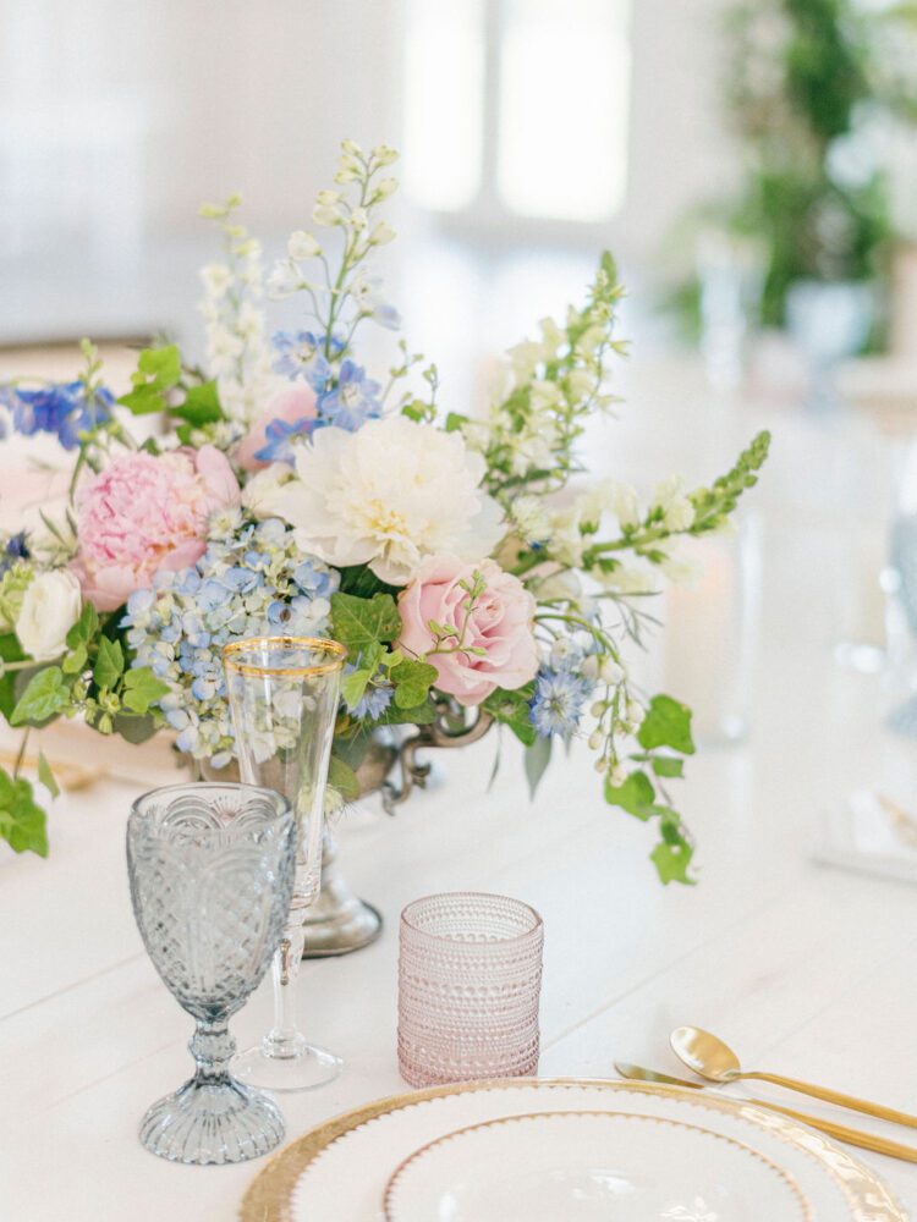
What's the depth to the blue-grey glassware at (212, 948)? 1.17m
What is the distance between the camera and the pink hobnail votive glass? 1.26m
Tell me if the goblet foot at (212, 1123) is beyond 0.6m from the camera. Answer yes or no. yes
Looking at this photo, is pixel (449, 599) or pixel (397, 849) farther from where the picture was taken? pixel (397, 849)
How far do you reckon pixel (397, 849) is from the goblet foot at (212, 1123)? 0.44m
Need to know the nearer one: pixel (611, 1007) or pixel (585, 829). pixel (611, 1007)
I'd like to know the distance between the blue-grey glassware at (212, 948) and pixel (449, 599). 0.25m
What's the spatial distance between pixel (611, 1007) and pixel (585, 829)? 0.31m
